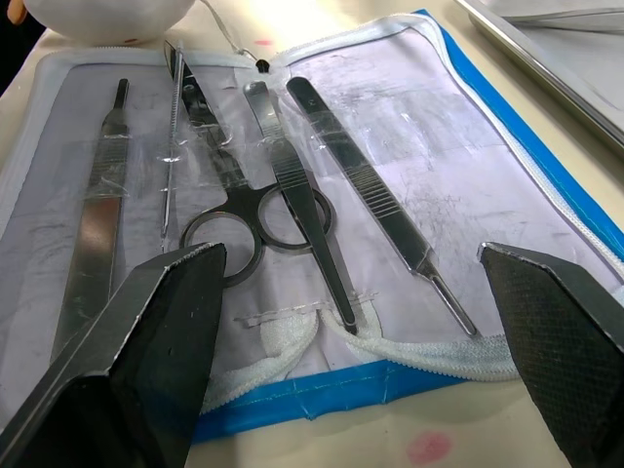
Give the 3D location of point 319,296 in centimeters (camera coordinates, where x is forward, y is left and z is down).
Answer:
(10.6, -0.2, 1.8)

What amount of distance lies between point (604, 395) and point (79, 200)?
0.140m

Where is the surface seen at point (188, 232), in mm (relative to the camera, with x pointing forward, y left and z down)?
(117, 38, 0)

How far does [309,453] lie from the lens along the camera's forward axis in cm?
8.3

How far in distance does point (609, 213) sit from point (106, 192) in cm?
16.7

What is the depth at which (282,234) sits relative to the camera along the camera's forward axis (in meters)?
0.120

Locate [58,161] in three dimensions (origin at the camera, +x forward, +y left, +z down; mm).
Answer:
(130, 87, -24)

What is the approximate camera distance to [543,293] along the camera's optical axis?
0.240 ft

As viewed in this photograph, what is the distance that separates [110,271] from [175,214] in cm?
2.7

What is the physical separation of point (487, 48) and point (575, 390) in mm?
199

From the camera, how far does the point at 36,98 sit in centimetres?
14.6

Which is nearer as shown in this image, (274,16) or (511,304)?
(511,304)

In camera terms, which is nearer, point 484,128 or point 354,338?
point 354,338

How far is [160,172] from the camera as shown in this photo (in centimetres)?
13.4

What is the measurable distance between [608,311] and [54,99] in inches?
7.30

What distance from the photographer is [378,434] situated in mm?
87

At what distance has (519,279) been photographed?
0.082 metres

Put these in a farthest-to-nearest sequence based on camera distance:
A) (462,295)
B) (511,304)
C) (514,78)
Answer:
(514,78)
(462,295)
(511,304)

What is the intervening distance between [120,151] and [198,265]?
0.082m

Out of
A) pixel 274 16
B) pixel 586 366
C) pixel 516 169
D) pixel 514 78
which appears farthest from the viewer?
pixel 274 16

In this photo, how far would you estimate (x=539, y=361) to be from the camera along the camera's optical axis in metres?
0.075

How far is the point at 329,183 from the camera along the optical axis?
0.134 m
